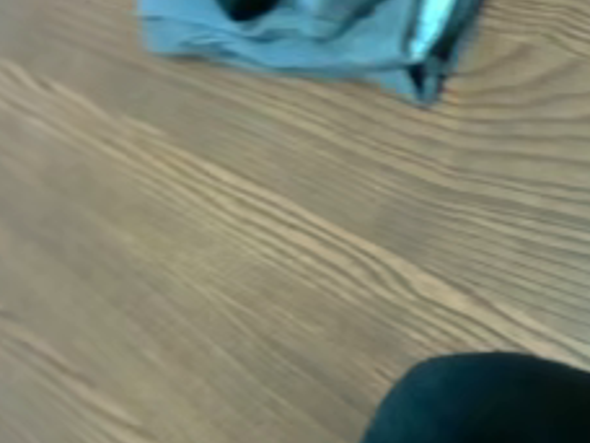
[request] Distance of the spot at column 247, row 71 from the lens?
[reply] 21.4 inches.
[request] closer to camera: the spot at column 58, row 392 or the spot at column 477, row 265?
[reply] The spot at column 477, row 265.
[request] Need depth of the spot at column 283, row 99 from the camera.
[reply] 20.3 inches.
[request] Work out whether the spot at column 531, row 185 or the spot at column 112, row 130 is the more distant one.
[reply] The spot at column 112, row 130.
